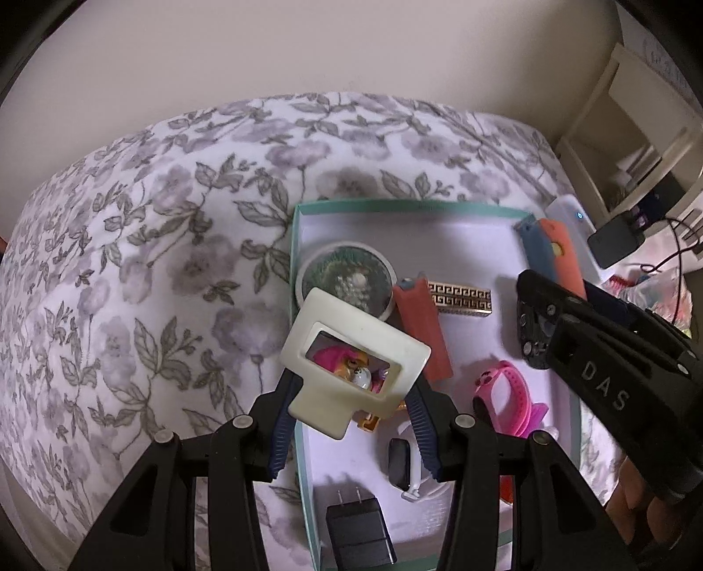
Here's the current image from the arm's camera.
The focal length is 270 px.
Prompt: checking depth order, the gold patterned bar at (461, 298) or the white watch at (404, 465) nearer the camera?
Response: white watch

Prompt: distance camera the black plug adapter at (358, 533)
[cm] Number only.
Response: 12.9

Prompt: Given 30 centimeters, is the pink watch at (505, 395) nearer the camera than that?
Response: yes

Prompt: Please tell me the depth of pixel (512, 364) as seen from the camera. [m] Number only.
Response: 0.196

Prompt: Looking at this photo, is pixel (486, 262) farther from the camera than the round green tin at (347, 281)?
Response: yes

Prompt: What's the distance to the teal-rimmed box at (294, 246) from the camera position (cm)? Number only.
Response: 19.3

